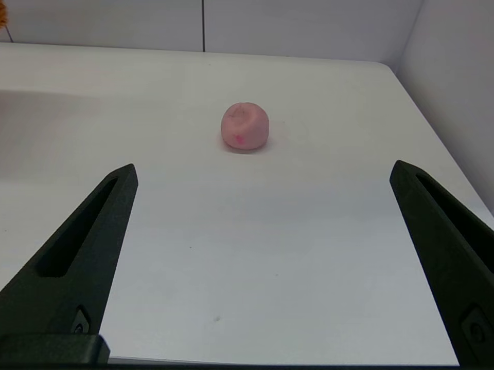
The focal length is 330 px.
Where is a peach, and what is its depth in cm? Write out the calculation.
Location: (245, 125)
Edge pixels: (221, 126), (269, 126)
Apparent size = 269 - 221 = 48 px
Physical size ≈ 6.0 cm
Distance from the camera = focal length · physical size / apparent size = 330 · 6.0 / 48 = 41.2 cm
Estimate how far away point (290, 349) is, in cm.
23.5
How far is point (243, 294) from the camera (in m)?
0.267
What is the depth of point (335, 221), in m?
0.330
